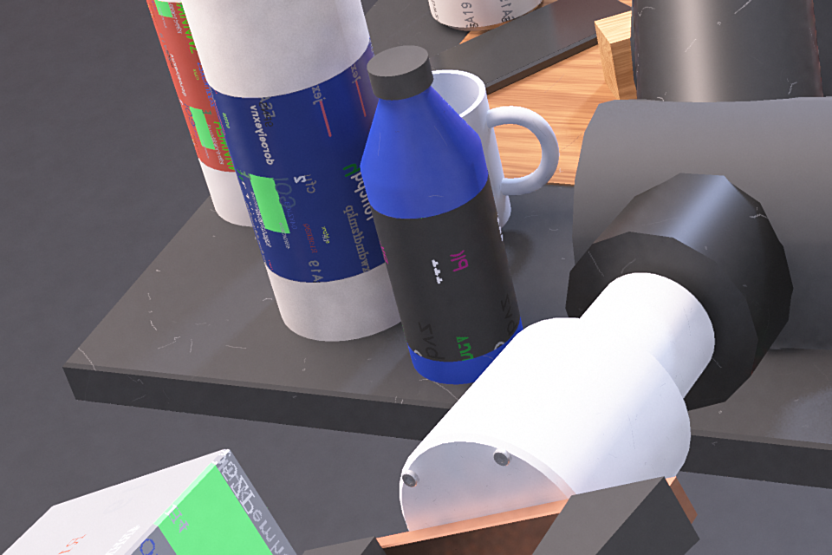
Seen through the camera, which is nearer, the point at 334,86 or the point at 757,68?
the point at 757,68

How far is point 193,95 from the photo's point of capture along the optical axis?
1035 mm

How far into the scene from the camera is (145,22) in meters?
3.717

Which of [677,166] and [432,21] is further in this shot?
[432,21]

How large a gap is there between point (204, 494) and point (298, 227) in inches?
21.73

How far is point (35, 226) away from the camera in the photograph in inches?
121.53

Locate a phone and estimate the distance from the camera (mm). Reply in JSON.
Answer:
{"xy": [529, 42], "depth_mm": 1181}

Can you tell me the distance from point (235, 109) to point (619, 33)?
0.995ft

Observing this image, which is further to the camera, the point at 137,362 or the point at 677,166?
the point at 137,362

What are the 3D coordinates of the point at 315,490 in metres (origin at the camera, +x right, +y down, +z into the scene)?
(-0.135, 0.284, 2.328)

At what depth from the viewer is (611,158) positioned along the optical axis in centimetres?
58.6

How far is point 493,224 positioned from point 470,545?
1.342 ft

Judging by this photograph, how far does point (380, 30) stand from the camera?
1.268 m

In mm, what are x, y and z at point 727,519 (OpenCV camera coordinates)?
(378, 294, 2116)

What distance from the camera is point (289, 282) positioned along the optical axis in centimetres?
94.7

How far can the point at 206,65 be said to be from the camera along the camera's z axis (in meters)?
0.886

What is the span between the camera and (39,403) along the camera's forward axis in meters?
2.633

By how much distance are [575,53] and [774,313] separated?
0.638m
